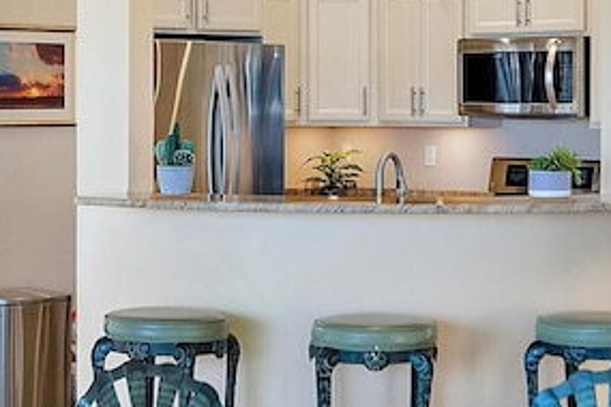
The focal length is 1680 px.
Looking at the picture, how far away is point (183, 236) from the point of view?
19.6 ft

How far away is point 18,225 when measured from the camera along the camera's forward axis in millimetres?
7350

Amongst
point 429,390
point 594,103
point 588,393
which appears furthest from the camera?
point 594,103

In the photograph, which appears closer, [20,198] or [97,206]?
[97,206]

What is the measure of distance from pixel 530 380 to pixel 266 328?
94 centimetres

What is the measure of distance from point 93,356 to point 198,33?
85.1 inches

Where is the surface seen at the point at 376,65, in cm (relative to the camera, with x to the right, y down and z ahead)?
(34, -66, 799)

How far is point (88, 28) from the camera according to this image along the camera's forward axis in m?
6.17

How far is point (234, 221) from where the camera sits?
589cm

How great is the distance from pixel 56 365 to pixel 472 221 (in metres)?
2.25

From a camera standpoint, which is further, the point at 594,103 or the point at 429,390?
the point at 594,103

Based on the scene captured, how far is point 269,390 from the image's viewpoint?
5.91m

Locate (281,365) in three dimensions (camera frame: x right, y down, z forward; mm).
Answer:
(-82, 563, 5901)

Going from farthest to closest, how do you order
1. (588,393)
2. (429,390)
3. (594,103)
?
(594,103)
(429,390)
(588,393)

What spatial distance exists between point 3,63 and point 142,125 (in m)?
1.36

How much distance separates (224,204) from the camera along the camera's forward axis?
5.79 metres

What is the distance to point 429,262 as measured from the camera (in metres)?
5.79

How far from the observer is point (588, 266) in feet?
19.5

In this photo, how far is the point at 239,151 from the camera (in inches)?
292

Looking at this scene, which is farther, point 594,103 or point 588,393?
point 594,103

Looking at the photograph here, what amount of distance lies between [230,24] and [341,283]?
2.14 metres

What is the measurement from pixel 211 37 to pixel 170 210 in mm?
1803

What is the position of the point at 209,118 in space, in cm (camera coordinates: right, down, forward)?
(-41, -36, 723)
